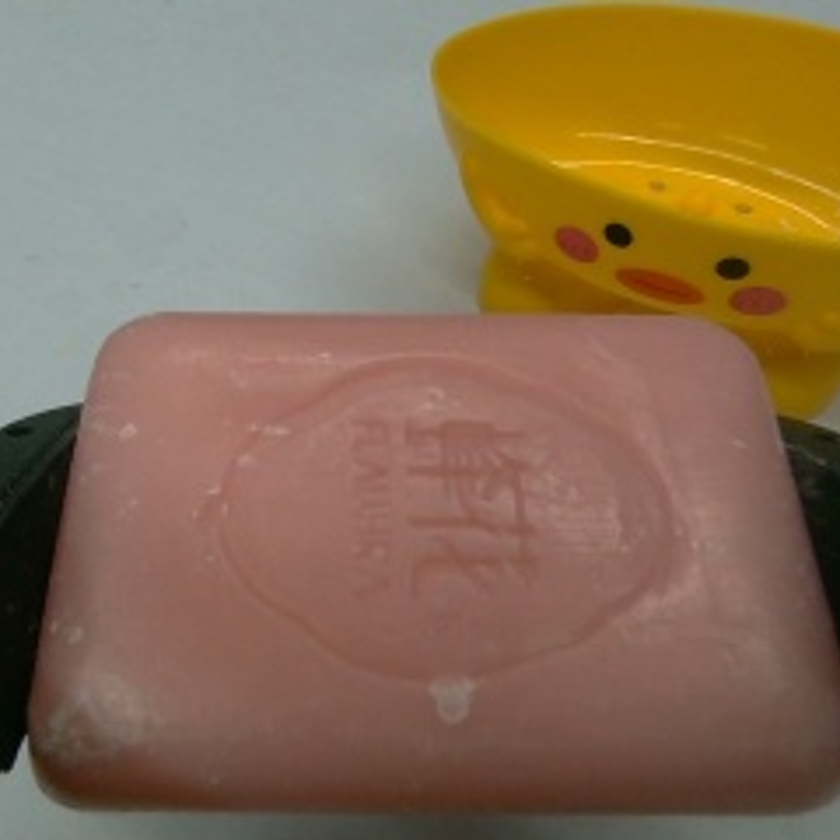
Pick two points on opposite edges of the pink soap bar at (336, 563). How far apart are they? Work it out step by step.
Real size ≈ 7.2 cm
Edge pixels: (57, 563), (810, 563)
Size in the image = 810 − 57 = 753 px
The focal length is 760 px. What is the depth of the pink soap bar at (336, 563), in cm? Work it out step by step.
Depth = focal length × real size / size in the image = 760 × 7.2 / 753 = 7.3 cm
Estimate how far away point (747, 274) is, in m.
0.14
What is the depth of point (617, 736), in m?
0.06
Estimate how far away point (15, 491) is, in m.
0.07
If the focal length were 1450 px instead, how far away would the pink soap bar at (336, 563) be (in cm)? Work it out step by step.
Depth = focal length × real size / size in the image = 1450 × 7.2 / 753 = 13.9 cm
